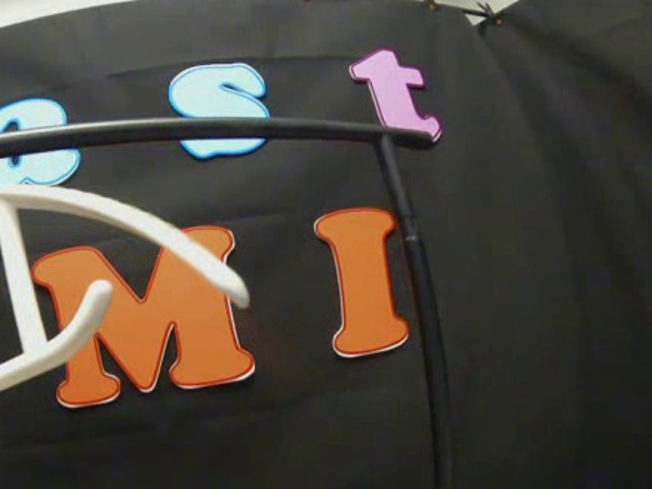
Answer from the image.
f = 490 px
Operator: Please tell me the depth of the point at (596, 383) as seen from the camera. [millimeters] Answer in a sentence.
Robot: The point at (596, 383) is at a depth of 1037 millimeters.
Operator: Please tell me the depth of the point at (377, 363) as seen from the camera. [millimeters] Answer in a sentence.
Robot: The point at (377, 363) is at a depth of 857 millimeters.
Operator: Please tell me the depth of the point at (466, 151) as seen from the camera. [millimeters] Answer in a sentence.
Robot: The point at (466, 151) is at a depth of 1086 millimeters.
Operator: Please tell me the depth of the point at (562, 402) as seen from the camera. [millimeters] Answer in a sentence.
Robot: The point at (562, 402) is at a depth of 998 millimeters.
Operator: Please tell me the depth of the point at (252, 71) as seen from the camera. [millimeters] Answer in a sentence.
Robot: The point at (252, 71) is at a depth of 970 millimeters.
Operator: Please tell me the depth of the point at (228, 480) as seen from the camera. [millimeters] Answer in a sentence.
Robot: The point at (228, 480) is at a depth of 713 millimeters.
